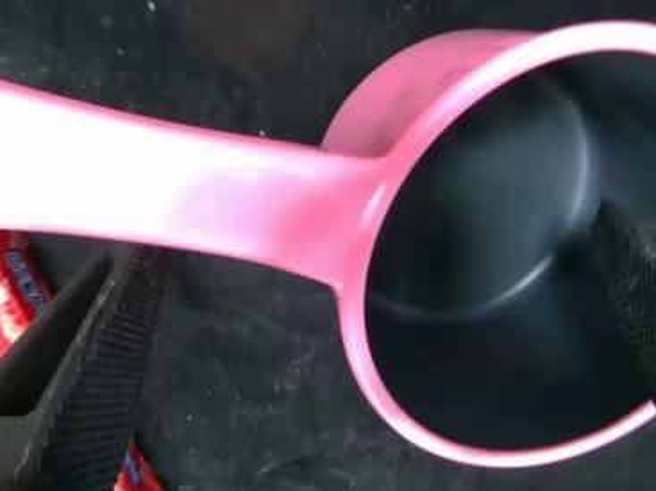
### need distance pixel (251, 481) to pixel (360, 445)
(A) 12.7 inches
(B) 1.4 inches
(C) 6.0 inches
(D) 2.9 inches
B

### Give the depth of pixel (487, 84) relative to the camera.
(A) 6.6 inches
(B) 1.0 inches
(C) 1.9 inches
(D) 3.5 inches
D

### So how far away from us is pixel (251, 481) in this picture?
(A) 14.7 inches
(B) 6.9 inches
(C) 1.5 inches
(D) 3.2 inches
B

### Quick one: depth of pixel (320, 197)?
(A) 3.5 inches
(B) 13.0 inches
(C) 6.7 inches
A

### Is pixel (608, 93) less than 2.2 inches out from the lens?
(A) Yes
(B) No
B

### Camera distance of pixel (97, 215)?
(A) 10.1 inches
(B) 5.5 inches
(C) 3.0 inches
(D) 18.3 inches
C

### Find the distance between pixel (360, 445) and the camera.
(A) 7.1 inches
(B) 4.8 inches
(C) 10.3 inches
A

